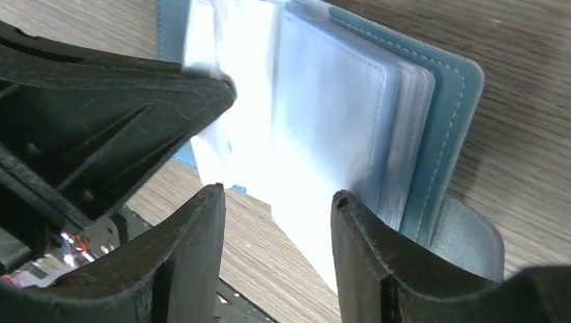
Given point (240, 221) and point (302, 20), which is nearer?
point (302, 20)

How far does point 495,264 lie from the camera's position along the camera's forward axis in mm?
137

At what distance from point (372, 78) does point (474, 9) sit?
3.6cm

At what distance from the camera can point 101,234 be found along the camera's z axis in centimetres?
37.1

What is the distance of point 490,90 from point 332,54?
1.92 inches

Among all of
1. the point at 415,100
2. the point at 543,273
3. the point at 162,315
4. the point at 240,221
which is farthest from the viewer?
the point at 240,221

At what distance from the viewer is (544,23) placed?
4.66 inches

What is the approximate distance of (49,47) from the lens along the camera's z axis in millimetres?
167

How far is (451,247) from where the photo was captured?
0.14 metres

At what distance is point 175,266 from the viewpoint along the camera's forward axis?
8.5 centimetres

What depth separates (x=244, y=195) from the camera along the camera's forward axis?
0.23 m

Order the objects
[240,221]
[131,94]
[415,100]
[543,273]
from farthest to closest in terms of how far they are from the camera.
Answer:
[240,221] → [131,94] → [415,100] → [543,273]

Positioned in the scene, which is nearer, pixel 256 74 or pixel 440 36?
pixel 440 36

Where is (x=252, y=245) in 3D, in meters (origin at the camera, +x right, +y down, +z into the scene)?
(-0.018, 0.047, 0.256)

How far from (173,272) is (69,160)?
0.11m

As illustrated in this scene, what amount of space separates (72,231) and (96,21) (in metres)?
0.14

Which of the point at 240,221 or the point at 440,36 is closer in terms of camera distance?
the point at 440,36

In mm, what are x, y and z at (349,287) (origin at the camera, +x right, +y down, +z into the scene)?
(15, 29, 106)

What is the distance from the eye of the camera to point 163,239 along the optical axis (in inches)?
3.88

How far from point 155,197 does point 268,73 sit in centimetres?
16.9

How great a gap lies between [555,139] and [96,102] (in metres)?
0.15

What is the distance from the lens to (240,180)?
22.1 cm

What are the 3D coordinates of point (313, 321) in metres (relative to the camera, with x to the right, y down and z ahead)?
(0.015, 0.088, 0.251)
